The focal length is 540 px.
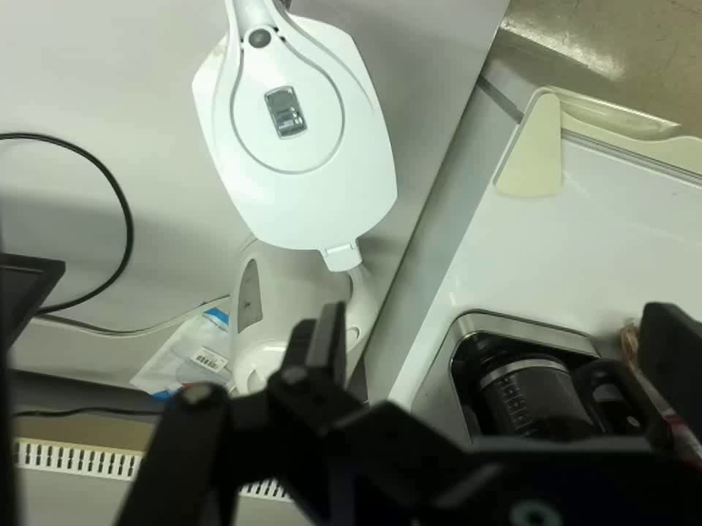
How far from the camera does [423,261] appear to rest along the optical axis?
788 millimetres

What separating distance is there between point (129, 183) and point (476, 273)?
1.539 ft

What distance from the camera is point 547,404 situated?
1.924 ft

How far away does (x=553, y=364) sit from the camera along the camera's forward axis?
0.663 metres

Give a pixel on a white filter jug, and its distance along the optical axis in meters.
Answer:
(297,145), 0.419 meters

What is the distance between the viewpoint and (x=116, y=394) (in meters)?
0.912

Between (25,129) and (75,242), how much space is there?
159mm

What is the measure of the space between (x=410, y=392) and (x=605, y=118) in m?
0.477

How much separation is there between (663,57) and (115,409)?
1.751m

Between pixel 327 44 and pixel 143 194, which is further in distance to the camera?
pixel 143 194

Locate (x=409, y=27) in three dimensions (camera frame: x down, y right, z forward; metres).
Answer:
(-0.286, 0.071, 0.647)

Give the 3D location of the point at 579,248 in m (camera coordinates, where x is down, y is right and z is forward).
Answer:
(-0.020, 0.306, 0.697)

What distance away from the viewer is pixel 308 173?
0.431 meters

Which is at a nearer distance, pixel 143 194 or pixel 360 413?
pixel 360 413

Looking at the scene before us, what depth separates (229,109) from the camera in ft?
1.321

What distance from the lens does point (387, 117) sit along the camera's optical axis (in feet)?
2.356

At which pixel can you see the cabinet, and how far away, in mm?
[626, 240], 691 mm

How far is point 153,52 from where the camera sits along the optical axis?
63.1 centimetres

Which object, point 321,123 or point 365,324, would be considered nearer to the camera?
point 321,123
